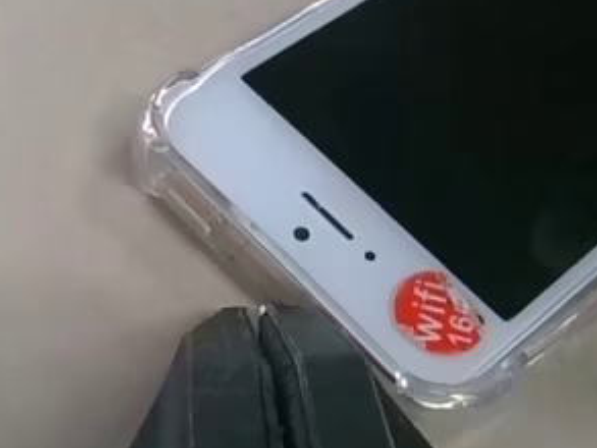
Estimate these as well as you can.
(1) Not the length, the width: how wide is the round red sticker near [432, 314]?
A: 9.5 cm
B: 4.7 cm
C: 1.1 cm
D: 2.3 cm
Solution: C
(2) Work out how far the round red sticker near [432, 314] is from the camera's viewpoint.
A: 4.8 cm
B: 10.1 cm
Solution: B
